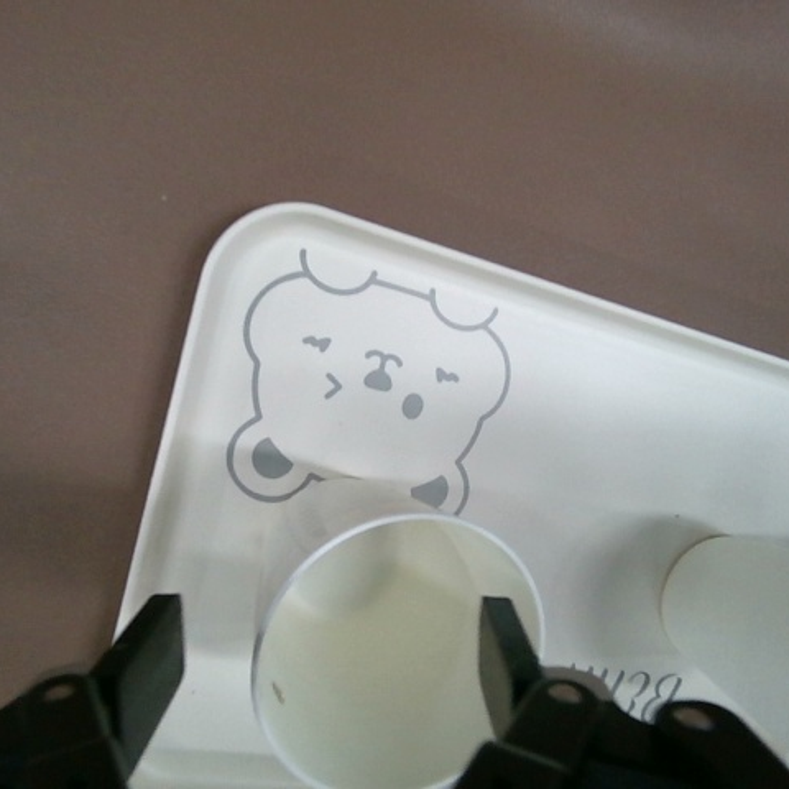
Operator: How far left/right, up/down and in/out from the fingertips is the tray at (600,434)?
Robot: Right: 10.5 cm, up: 4.0 cm, forward: 10.2 cm
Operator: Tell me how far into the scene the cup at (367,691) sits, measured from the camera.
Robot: About 18.8 cm
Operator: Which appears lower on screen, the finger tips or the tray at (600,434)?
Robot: The finger tips
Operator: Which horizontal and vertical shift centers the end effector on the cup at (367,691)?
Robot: Right: 0.9 cm, down: 2.5 cm
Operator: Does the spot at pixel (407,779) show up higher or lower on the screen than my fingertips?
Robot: Lower
